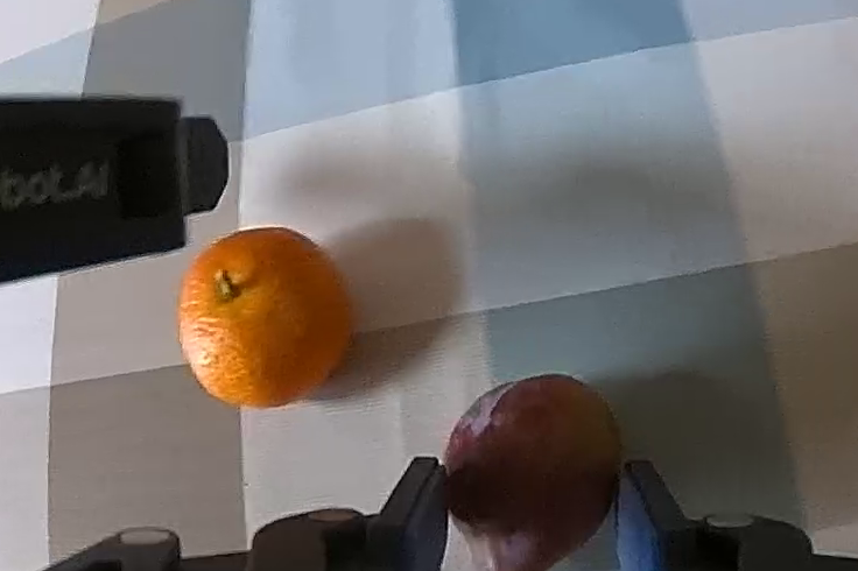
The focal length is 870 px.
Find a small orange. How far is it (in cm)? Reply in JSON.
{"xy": [267, 317], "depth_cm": 18.1}
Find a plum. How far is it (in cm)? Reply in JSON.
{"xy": [532, 459], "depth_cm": 13.1}
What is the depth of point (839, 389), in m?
0.185
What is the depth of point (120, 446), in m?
0.207
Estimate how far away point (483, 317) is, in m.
0.205
